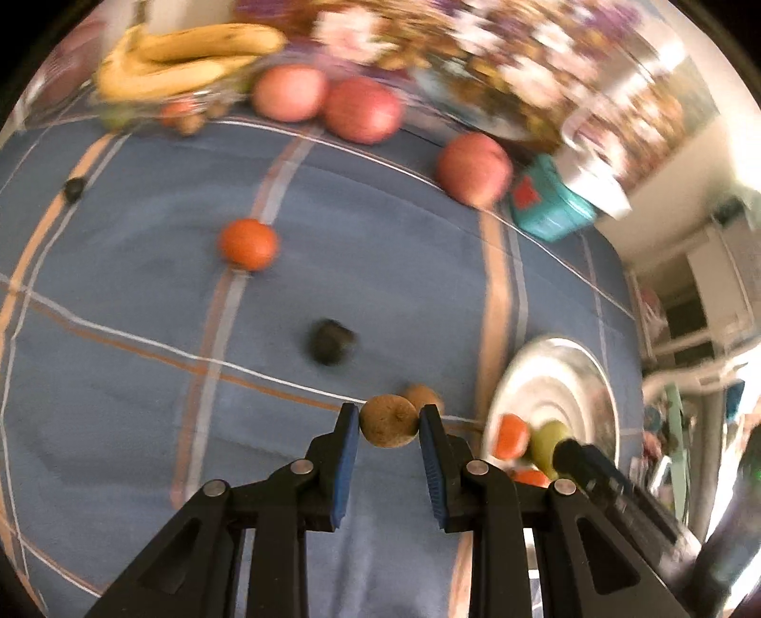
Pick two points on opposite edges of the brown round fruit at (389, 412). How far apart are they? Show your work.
Real size ≈ 2.4 cm
Edges: (389, 394), (389, 447)
Apparent size = 447 - 394 = 53 px
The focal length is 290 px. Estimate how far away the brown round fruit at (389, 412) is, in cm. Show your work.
Distance = focal length · real size / apparent size = 290 · 2.4 / 53 = 13.1 cm
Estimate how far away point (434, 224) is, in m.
0.251
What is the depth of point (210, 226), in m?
0.176
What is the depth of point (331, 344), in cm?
17.4
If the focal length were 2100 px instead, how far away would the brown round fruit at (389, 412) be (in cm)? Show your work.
Distance = focal length · real size / apparent size = 2100 · 2.4 / 53 = 95.1 cm
